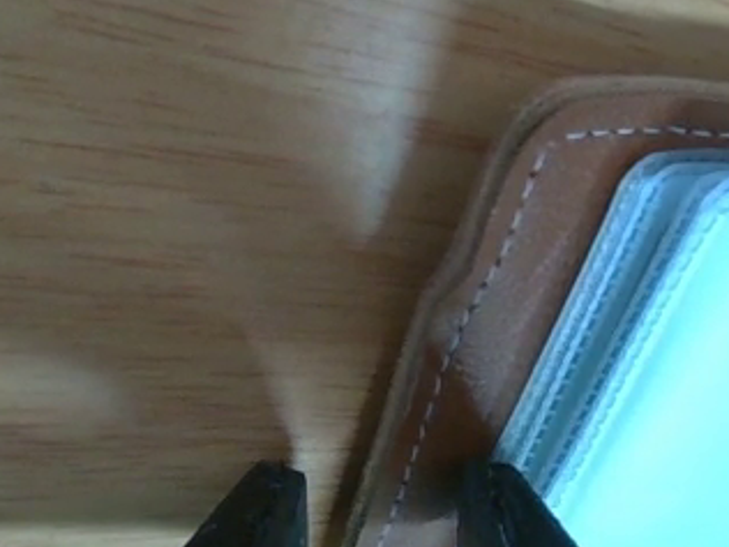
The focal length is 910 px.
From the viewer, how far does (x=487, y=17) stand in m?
0.071

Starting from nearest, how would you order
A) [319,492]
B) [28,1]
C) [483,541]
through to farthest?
[28,1] < [483,541] < [319,492]

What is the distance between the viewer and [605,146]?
0.256ft

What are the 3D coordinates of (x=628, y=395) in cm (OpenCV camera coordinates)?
(2.6, 1.2, 8.8)

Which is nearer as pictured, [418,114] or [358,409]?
[418,114]

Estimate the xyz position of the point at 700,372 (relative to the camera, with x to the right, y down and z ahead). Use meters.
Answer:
(0.033, 0.010, 0.089)

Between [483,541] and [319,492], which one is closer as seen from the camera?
[483,541]

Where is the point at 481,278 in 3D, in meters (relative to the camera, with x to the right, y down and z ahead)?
(0.011, 0.000, 0.083)

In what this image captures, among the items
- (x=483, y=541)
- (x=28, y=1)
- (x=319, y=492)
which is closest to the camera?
(x=28, y=1)

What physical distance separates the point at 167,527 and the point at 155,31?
5.6 centimetres

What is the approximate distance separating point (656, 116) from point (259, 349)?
0.137 feet

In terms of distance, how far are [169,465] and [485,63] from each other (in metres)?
0.050

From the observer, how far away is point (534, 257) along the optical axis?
0.082 m

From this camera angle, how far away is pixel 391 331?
90mm

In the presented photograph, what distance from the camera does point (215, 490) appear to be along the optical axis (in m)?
0.096

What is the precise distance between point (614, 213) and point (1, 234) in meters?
0.051

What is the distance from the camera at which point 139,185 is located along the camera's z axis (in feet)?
0.233

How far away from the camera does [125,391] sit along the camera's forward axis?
84 mm

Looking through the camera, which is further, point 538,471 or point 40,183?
point 538,471

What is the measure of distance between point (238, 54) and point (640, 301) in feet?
0.139

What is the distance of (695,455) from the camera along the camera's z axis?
9.8cm

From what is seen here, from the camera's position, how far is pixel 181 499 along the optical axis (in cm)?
9.5
